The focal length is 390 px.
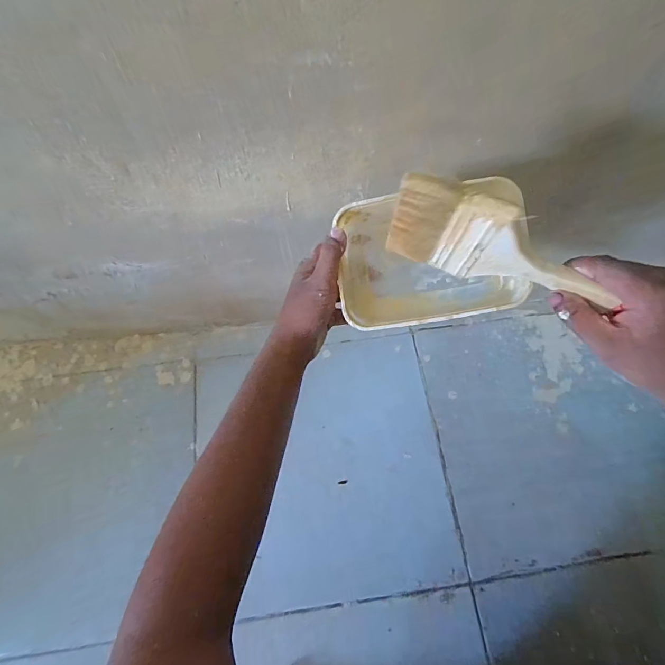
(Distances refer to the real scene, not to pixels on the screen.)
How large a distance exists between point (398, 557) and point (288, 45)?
0.639 meters

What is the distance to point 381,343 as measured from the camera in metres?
0.702

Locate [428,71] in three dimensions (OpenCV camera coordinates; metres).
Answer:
(0.072, -0.195, 0.292)

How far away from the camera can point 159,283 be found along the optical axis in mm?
555

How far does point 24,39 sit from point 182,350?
1.598ft

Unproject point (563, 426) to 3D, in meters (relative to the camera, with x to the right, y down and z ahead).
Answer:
(0.385, 0.157, 0.653)

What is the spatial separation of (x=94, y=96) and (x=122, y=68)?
0.036 metres

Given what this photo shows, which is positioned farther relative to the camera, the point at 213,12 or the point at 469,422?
the point at 469,422

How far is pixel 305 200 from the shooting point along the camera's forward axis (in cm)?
42.7

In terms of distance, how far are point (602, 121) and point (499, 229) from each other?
208 millimetres

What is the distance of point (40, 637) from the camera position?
2.198 feet

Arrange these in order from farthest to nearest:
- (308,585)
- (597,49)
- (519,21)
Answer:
1. (308,585)
2. (597,49)
3. (519,21)

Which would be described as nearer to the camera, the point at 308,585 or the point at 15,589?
the point at 308,585

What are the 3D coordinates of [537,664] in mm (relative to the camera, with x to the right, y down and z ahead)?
(285, 460, 542)

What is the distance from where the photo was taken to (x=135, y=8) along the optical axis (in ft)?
0.803

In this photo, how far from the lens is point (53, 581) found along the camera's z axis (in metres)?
0.688

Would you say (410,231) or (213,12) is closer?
(213,12)

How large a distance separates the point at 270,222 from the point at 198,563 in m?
0.341

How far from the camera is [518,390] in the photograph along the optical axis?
67.7cm

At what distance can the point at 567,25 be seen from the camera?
0.919 ft

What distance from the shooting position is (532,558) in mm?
589

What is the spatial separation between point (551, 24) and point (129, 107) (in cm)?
31.5

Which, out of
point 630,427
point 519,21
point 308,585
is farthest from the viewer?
point 630,427
